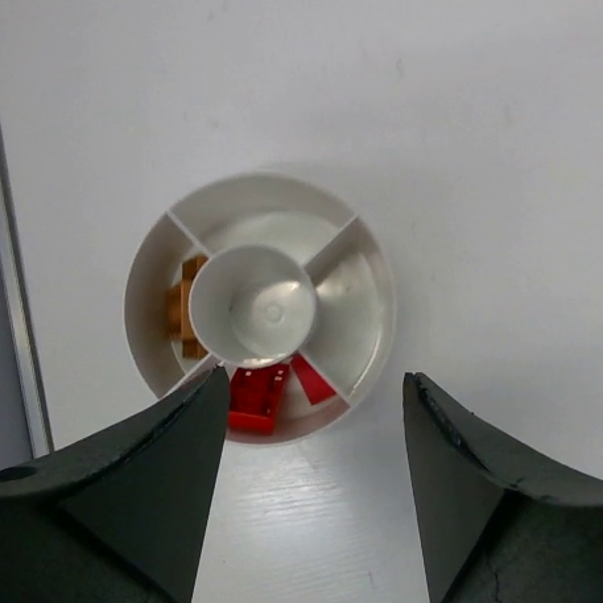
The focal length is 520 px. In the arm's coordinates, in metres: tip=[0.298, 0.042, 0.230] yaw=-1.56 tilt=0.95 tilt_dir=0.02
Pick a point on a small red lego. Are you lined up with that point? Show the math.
Small red lego: at (255, 388)
Where the gripper would land if lowered vertically: (328, 370)
Offset right in the picture: about -0.045 m
Offset up in the picture: about -0.013 m
Picture right, in the arm's axes = (cos(yaw), sin(yaw)) = (cos(-1.56), sin(-1.56)) = (0.011, -1.000)
Picture up, in the arm's axes = (-sin(yaw), cos(yaw)) = (1.000, 0.011)
Move = offset right * picture right + offset up * picture up = -0.045 * (0.011, -1.000) + (-0.013) * (1.000, 0.011) = (-0.013, 0.045) m
New position = tip + move = (0.298, 0.042) + (-0.013, 0.045) = (0.285, 0.087) m
Length of the move = sqrt((-0.013)^2 + 0.045^2) = 0.047 m
Lined up (within 0.02 m)? 0.047 >= 0.02, so no
